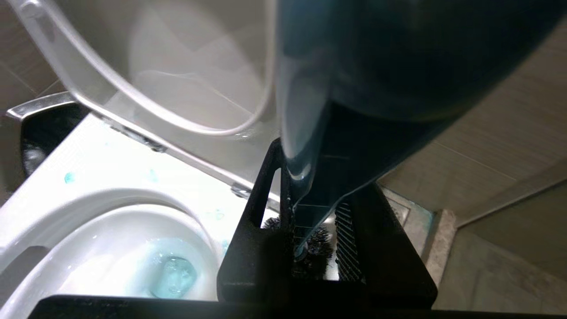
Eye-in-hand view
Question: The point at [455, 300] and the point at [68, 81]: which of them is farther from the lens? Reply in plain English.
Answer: Depth comparison of the point at [455, 300] and the point at [68, 81]: the farther is the point at [455, 300].

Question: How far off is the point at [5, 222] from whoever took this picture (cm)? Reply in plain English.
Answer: In this image, the depth of the point at [5, 222] is roughly 35.9 centimeters.

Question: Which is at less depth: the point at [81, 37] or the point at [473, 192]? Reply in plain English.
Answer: Of the point at [473, 192] and the point at [81, 37], the one nearer the lens is the point at [81, 37].

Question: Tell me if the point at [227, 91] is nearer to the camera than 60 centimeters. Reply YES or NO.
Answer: YES.

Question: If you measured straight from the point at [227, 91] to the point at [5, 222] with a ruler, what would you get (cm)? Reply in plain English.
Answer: The direct distance between the point at [227, 91] and the point at [5, 222] works out to 34.7 centimeters.

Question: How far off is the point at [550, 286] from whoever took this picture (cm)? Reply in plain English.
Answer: Looking through the camera, the point at [550, 286] is about 71.4 centimeters away.

